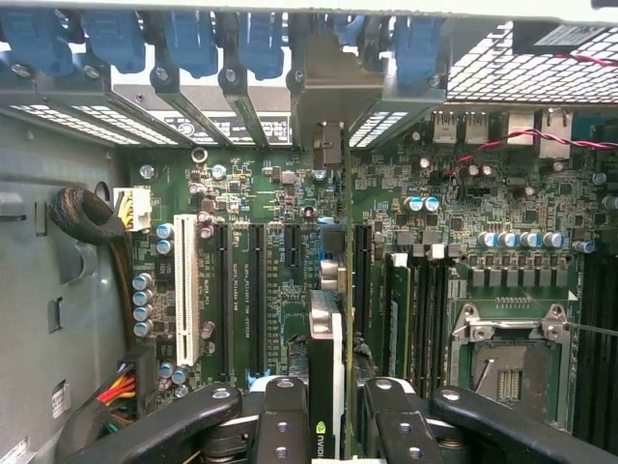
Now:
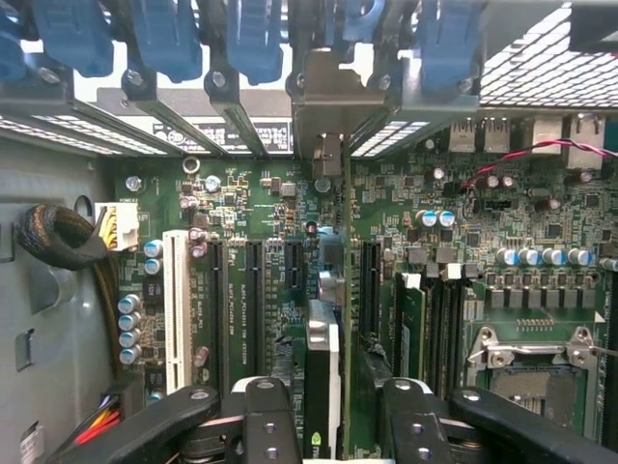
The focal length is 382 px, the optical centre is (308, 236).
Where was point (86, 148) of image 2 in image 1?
[107, 138]
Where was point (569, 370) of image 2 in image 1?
[544, 344]
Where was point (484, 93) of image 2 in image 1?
[461, 89]
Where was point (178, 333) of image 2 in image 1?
[187, 307]
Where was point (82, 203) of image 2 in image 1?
[101, 189]
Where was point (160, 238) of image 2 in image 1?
[171, 221]
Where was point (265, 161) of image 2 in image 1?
[266, 152]
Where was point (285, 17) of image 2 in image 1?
[285, 25]
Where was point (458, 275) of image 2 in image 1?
[441, 255]
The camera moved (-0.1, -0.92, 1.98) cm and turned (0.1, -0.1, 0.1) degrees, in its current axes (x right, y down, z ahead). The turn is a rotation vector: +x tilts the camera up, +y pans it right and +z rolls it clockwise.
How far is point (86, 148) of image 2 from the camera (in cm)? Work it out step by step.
In image 1: (107, 138)
Lens distortion: small
With the camera's turn undone = (107, 138) rotated by (-0.1, 0.1, -0.1) degrees = (108, 139)
Shift in x = 108 − 86 = 22 px
Pixels from centre = 108 − 308 = -200 px
Depth = (focal length × move right − pixels from centre × move ahead) / shift = (382 × (-0.1) − (-200) × 1.98) / 22 = (-38.2 − (-396)) / 22 = 357.8 / 22 = 16.3 cm
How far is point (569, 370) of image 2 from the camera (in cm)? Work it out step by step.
In image 1: (544, 344)
Lens distortion: small
With the camera's turn undone = (544, 344) rotated by (-0.1, 0.1, -0.1) degrees = (545, 344)
Shift in y = 344 − 370 = -26 px
Pixels from centre = 344 − 236 = 108 px
Depth = (focal length × move down − pixels from centre × move ahead) / shift = (382 × (-0.92) − 108 × 1.98) / (-26) = (-351.44 − 213.84) / (-26) = -565.28 / (-26) = 21.7 cm
